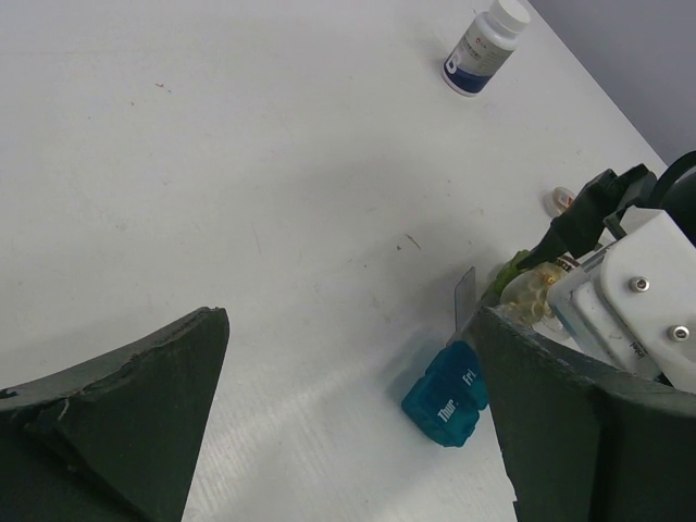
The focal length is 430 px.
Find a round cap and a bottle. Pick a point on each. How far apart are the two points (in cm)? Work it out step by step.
Round cap: pixel (516, 19), depth ≈ 39.0 cm
Bottle: pixel (486, 44), depth ≈ 40.9 cm
Offset in the image plane ≈ 2.6 cm
Depth offset = 40.9 - 39.0 = 1.9 cm
Total distance = √(offset in the image plane² + depth offset²) = √(2.6² + 1.9²) = 3.2 cm
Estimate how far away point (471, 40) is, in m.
0.42
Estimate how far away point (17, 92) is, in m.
0.26
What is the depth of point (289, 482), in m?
0.22
